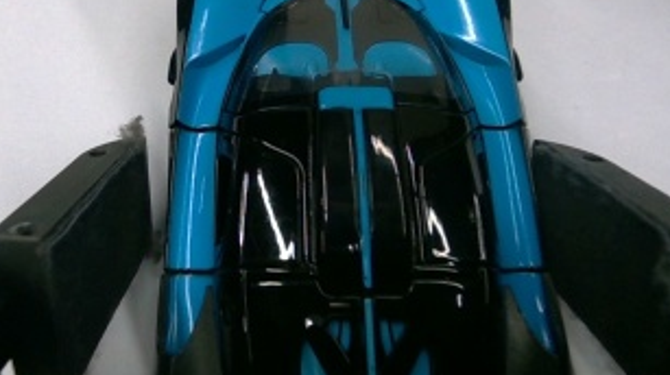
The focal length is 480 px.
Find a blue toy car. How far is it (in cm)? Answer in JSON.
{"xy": [356, 275], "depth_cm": 6.9}
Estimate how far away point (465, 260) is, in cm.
7.1
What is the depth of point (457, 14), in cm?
8.3
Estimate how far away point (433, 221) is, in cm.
7.3
